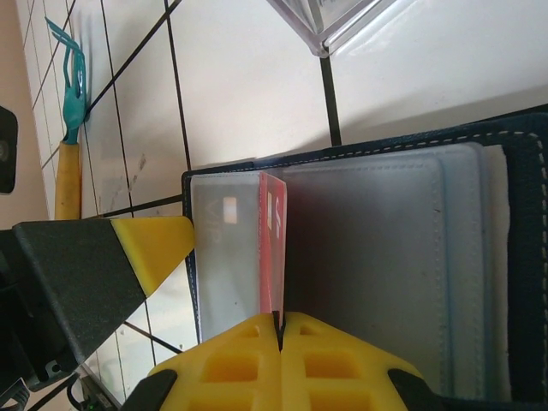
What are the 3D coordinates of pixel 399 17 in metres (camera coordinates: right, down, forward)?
(0.033, -0.051, 0.089)

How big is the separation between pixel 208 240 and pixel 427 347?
0.344ft

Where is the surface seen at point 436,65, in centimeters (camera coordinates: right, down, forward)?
(4.1, -3.6, 8.4)

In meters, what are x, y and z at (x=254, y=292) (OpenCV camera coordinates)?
(-0.008, 0.034, 0.138)

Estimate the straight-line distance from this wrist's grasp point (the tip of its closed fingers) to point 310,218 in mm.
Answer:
40

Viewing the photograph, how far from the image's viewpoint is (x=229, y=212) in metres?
0.15

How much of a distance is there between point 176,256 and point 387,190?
0.333ft

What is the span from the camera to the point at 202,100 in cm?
16.6

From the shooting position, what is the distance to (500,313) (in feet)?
0.25

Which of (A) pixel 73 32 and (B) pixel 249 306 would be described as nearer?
(B) pixel 249 306

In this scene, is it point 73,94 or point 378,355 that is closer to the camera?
point 378,355

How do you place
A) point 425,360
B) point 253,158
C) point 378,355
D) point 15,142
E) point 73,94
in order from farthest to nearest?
point 73,94 → point 15,142 → point 253,158 → point 425,360 → point 378,355

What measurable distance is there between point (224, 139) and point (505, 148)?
112 mm

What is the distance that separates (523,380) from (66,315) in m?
0.15

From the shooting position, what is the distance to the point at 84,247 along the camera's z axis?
0.437 feet

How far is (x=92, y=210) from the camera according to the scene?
347 millimetres

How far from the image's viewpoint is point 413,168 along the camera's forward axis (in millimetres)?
86

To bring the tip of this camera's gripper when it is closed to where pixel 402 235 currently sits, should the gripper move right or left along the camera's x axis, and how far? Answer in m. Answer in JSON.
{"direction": "right", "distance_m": 0.032}

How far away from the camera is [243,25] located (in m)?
0.14

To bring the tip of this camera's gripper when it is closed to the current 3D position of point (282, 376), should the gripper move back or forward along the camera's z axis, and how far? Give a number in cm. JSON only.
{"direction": "back", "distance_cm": 3.2}

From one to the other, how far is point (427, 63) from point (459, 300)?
5.9cm

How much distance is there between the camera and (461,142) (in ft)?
0.26

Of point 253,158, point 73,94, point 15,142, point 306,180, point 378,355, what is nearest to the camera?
point 378,355

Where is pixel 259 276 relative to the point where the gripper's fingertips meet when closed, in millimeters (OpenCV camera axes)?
(-7, -9, 36)

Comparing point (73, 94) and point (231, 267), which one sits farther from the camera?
point (73, 94)

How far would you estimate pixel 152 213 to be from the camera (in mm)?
229

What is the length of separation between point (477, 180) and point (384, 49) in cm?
4.4
